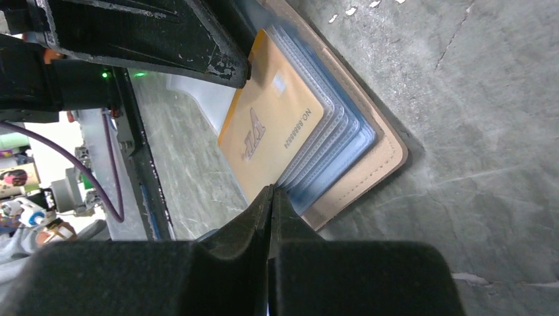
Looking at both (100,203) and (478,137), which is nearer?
(478,137)

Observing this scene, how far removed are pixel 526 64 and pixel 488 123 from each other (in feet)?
0.06

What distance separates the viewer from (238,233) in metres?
0.08

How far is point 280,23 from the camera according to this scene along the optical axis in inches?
5.14

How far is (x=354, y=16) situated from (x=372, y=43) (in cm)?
1.3

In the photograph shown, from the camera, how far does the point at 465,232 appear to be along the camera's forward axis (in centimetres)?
9.8

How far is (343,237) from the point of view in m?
0.14

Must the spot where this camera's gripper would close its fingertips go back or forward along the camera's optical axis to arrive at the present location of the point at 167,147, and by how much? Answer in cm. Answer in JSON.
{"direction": "forward", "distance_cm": 15.0}

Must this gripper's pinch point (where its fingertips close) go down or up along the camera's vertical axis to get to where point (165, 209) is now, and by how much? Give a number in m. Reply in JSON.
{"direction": "down", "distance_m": 0.046}

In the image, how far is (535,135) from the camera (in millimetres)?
79

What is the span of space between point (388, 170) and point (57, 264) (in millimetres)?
102

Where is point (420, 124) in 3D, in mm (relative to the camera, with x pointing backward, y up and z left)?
(-102, 12, -49)

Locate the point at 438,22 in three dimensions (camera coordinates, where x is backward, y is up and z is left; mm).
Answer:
(-91, 43, -49)

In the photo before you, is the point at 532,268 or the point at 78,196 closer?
the point at 532,268

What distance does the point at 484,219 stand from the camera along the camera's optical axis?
9.3 cm

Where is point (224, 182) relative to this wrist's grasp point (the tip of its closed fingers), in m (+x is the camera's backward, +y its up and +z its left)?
(-0.072, -0.001, 0.041)

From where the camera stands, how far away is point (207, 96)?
0.656 ft

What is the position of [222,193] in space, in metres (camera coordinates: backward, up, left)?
(-0.227, -0.030, 0.049)

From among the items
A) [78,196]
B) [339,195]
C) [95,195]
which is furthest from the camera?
[78,196]

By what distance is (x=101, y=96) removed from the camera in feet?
1.17

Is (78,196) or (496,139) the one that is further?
(78,196)

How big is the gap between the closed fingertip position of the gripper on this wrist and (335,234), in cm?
3.8

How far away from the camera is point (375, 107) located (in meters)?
0.11

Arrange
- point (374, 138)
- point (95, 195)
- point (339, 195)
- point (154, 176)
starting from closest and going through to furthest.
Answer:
1. point (374, 138)
2. point (339, 195)
3. point (154, 176)
4. point (95, 195)

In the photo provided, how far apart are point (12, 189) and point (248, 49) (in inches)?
102.13

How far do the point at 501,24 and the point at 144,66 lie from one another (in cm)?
13.6

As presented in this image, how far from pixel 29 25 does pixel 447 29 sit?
16.0 cm
